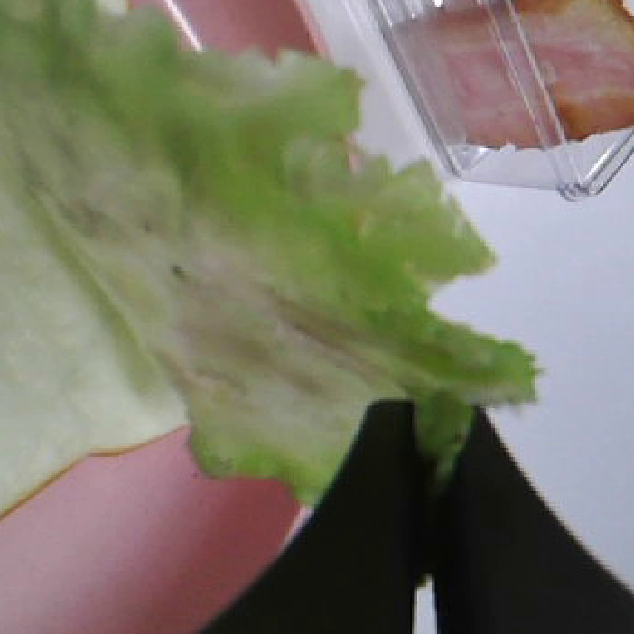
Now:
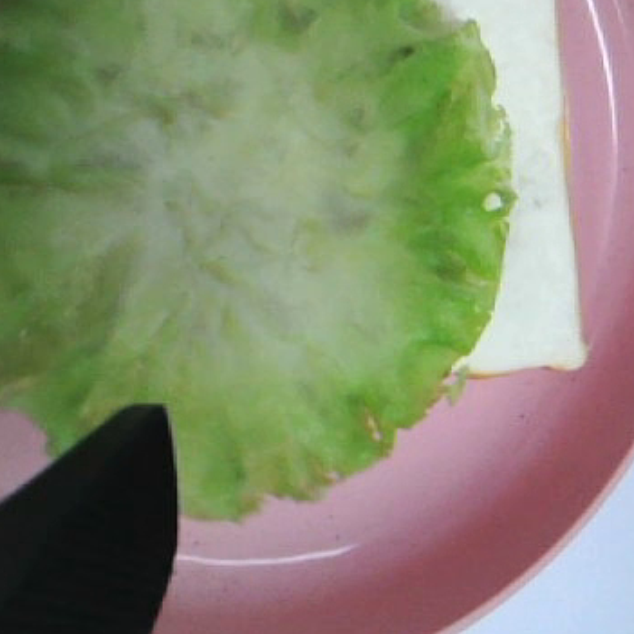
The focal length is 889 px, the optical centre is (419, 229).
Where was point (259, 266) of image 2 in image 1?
out of view
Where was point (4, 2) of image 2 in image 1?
out of view
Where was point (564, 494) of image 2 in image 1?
[249, 550]
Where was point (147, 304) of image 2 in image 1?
out of view
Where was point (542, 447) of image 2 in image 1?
[222, 504]
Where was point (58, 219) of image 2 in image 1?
out of view
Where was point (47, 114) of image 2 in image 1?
out of view
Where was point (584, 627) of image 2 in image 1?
out of view
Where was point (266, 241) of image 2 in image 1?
out of view
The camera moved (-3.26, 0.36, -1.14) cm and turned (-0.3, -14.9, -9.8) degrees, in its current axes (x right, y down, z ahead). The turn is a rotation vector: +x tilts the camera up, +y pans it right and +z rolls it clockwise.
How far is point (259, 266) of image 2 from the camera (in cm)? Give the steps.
In image 1: out of view, so can't triangulate
Estimated depth ≈ 17.1 cm
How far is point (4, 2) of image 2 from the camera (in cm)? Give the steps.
In image 1: out of view, so can't triangulate
Estimated depth ≈ 14.5 cm
